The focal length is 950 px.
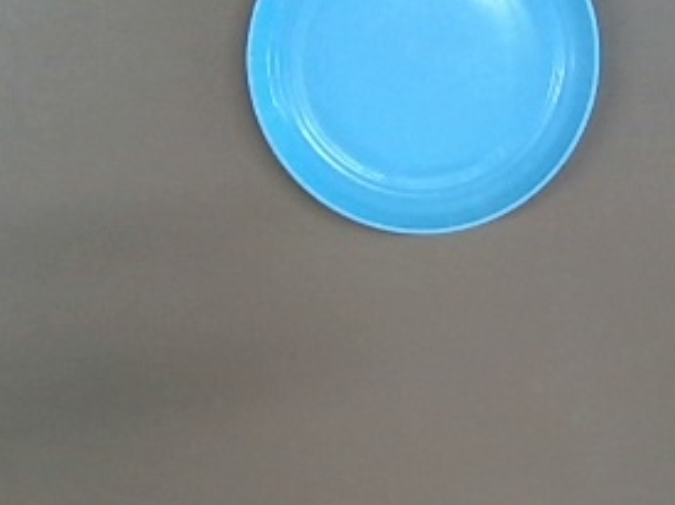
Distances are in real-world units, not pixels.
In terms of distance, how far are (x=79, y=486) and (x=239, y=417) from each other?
11.5cm

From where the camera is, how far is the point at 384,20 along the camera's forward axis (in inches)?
21.18

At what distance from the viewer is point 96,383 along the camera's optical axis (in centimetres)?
61.0

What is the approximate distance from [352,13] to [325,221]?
12.5 cm

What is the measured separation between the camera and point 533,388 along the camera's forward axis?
59.5cm

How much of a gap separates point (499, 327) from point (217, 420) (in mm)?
187

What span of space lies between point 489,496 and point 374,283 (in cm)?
15.9

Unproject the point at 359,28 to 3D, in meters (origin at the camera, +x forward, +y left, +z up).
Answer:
(0.539, -0.013, 0.129)

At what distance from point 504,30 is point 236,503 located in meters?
0.34

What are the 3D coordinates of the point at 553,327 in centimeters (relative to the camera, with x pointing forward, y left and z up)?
(58.4, -13.3, -4.6)

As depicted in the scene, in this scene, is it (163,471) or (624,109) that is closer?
(624,109)

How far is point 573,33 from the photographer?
52.7cm

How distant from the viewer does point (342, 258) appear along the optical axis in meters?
0.58

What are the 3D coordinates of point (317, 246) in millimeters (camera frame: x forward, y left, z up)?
(580, 11, 4)

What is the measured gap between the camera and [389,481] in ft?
2.02

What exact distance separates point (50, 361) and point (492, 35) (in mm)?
337

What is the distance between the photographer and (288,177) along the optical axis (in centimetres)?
57.0

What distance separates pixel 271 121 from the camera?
54.3 cm

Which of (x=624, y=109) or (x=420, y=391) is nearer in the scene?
(x=624, y=109)

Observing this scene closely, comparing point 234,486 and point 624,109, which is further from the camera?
point 234,486

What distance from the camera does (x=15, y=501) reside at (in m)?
0.63
